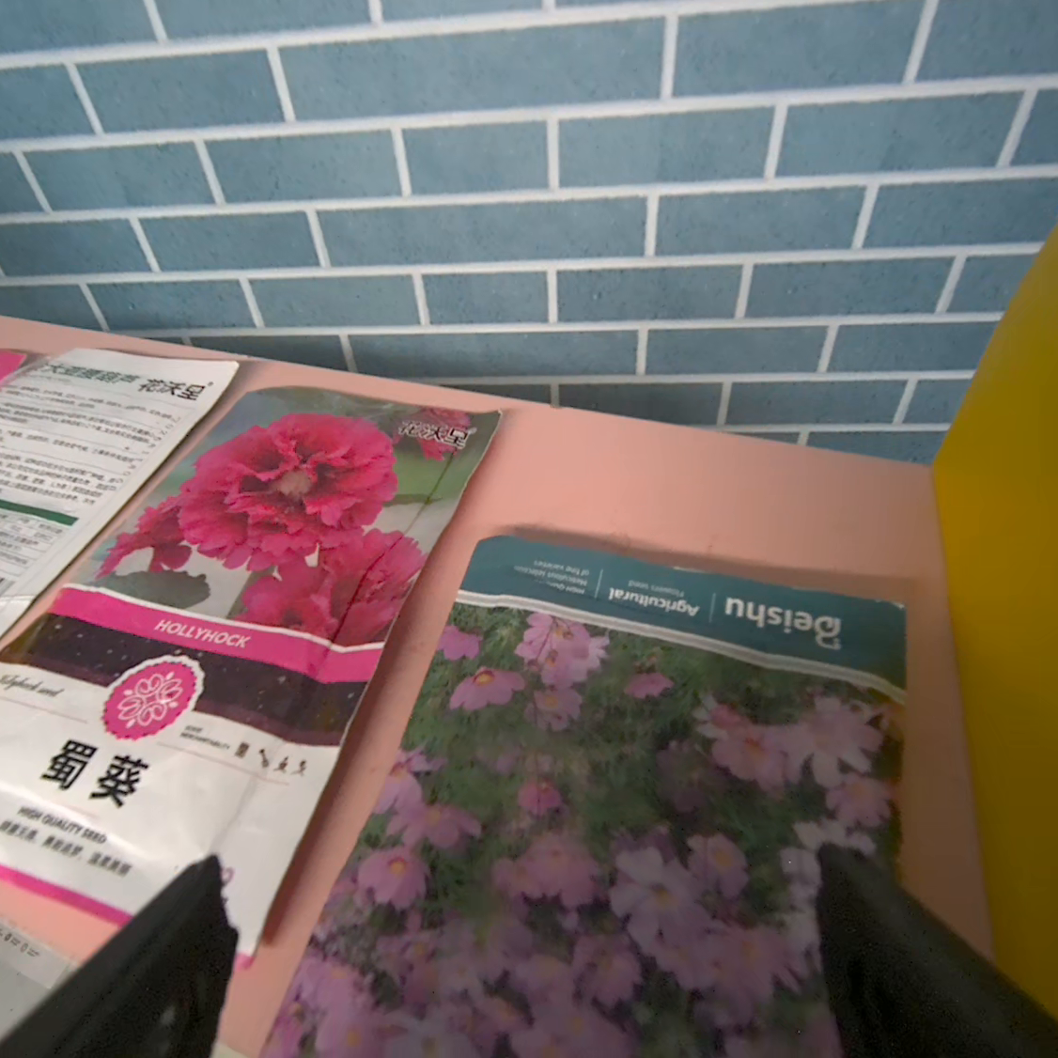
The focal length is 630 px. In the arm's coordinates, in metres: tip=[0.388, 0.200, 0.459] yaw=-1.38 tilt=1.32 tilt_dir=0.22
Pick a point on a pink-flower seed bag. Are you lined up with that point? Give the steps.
Pink-flower seed bag: pixel (622, 763)
Going straight down, the gripper lands at: (527, 965)
Error right in the picture ≈ 0.022 m
Error up in the picture ≈ 0.036 m
Picture right, in the arm's axes = (cos(yaw), sin(yaw)) = (cos(-1.38), sin(-1.38)) = (0.190, -0.982)
Picture up, in the arm's axes = (-sin(yaw), cos(yaw)) = (0.982, 0.190)
Move = error right × picture right + error up × picture up = 0.022 × (0.190, -0.982) + 0.036 × (0.982, 0.190) = (0.040, -0.015) m
Goal = tip + move = (0.388, 0.200) + (0.040, -0.015) = (0.428, 0.185) m
Length of the move = √(0.040² + (-0.015)²) = 0.043 m
Lined up (within 0.02 m)? 0.043 ≥ 0.02, so no
